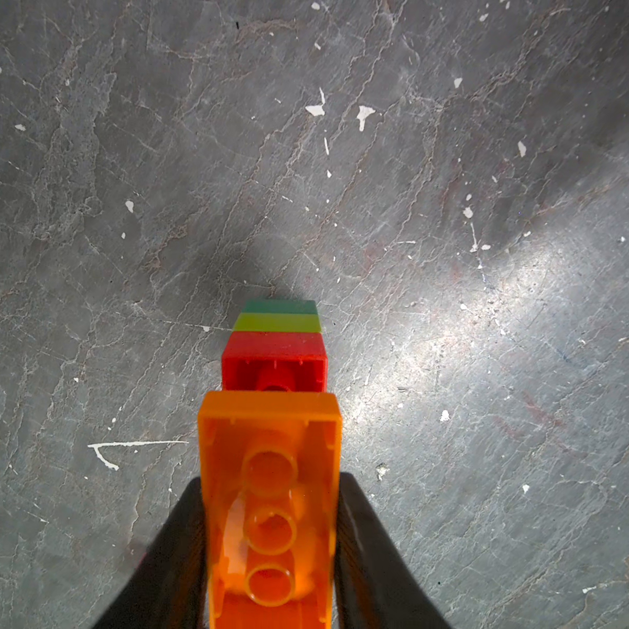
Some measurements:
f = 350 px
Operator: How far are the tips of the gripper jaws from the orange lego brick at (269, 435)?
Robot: 1.2 in
